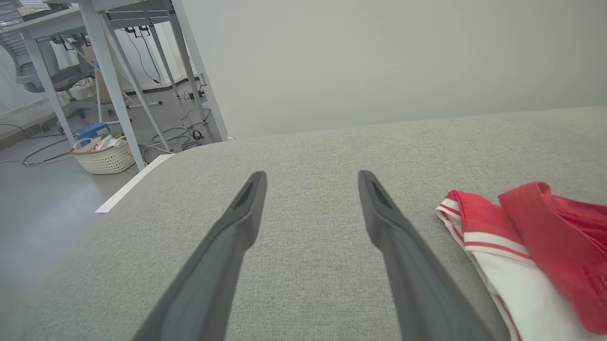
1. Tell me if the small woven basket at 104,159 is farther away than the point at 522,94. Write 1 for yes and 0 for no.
1
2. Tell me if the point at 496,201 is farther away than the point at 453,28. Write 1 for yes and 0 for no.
0
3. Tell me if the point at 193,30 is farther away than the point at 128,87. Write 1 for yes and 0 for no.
0
